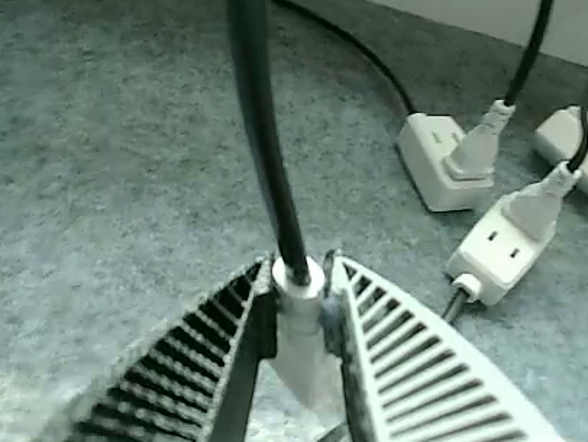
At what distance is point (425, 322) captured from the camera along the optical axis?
0.328 ft

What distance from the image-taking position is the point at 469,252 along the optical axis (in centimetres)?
27.5

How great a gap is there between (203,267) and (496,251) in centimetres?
12.3

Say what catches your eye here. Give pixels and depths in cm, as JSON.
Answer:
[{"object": "small white two-prong plug", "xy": [304, 339], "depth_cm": 12.3}]

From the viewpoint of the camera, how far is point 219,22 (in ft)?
1.17

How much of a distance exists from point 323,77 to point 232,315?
0.853ft

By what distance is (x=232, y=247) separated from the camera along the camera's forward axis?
267mm

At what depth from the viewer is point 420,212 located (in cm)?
30.8

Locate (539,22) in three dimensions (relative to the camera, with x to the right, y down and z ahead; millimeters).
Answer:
(100, -81, 259)

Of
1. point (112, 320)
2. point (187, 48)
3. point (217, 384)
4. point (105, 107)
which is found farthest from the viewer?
point (187, 48)

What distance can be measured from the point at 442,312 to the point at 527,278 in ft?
0.17

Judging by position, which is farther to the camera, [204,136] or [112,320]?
[204,136]

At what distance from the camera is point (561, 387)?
26.5 centimetres

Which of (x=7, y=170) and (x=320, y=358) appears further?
(x=7, y=170)

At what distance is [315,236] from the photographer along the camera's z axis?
0.28 meters

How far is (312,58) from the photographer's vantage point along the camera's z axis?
0.36 meters

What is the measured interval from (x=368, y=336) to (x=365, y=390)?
12mm

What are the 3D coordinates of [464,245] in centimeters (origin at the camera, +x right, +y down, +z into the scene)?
(7.3, 1.1, 27.7)
